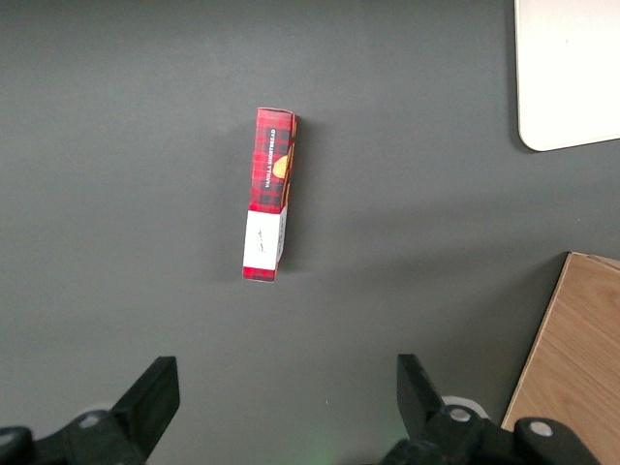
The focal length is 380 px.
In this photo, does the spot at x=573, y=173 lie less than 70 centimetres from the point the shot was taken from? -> yes
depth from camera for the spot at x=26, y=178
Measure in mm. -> around 555 millimetres
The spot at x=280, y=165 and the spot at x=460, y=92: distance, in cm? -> around 27.3 centimetres
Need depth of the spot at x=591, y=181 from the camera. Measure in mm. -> around 539 millimetres
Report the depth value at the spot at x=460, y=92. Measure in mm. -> around 511 millimetres
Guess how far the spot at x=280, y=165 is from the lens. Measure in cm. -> around 44.7 centimetres
